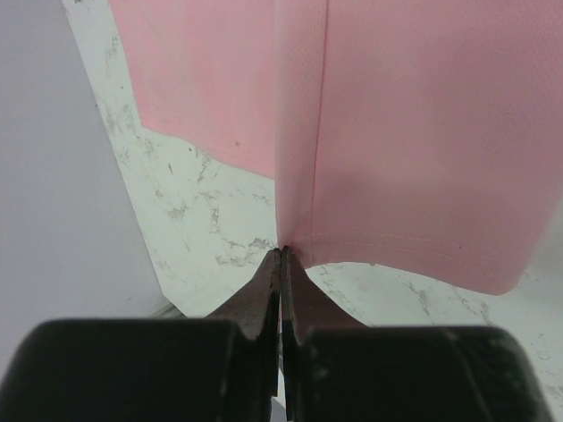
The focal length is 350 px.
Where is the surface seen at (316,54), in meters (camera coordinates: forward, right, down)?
(0.147, 0.015, -0.066)

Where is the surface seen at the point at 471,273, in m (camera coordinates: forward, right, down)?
(0.166, 0.091, 0.030)

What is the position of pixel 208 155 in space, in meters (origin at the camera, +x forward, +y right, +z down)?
(0.307, -0.063, -0.049)

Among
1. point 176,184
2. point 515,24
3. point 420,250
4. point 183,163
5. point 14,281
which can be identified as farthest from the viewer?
point 14,281

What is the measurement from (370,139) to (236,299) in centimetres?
10.6

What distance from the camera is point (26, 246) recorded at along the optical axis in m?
0.452

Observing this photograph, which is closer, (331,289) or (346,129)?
(346,129)

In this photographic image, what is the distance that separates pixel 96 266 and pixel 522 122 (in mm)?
556

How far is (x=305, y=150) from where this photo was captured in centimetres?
14.6

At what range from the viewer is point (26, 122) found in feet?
1.359

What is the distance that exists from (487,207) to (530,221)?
0.054ft

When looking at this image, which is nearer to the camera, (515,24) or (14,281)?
(515,24)

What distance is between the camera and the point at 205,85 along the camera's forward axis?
10.47 inches

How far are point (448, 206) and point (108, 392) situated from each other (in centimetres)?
16.1

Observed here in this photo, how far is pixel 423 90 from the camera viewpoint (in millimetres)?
146

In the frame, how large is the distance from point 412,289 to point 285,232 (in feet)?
0.314

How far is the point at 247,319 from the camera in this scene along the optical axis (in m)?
0.077

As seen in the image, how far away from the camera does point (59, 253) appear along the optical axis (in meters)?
0.484

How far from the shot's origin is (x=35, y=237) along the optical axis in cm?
45.6

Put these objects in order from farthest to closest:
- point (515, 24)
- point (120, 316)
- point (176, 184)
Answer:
point (120, 316) → point (176, 184) → point (515, 24)

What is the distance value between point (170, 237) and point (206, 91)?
0.840 feet

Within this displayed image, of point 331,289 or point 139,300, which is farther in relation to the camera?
point 139,300

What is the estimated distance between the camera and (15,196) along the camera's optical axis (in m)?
0.427
